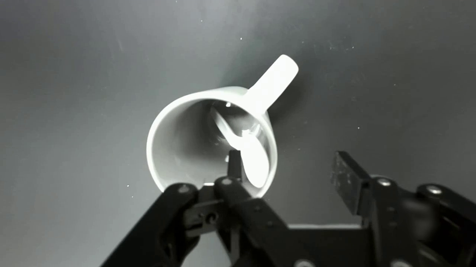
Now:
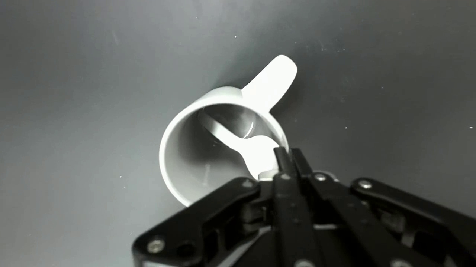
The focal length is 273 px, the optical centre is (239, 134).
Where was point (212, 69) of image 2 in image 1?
[218, 72]
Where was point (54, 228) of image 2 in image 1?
[61, 239]
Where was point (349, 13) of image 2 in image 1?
[356, 11]
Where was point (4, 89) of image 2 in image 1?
[11, 99]
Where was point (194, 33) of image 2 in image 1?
[199, 37]
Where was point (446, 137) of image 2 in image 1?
[463, 134]
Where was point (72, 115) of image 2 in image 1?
[78, 124]
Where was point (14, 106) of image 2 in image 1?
[21, 116]
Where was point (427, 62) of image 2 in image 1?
[439, 58]
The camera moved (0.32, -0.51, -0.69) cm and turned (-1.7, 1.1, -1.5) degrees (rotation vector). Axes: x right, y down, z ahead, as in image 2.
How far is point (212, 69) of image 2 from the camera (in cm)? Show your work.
In image 1: (218, 72)
Lens distortion: small
Corrected for the turn = (218, 72) rotated by (1.7, -1.1, 1.5) degrees = (214, 63)
Shift in y = 63 - 69 = -6 px, too small to triangulate
Depth ≈ 29.3 cm
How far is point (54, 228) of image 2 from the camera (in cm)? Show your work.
In image 1: (61, 239)
Lens distortion: small
Corrected for the turn = (61, 239) rotated by (1.7, -1.1, 1.5) degrees = (53, 226)
Shift in y = 226 - 228 = -2 px, too small to triangulate
Depth ≈ 37.9 cm
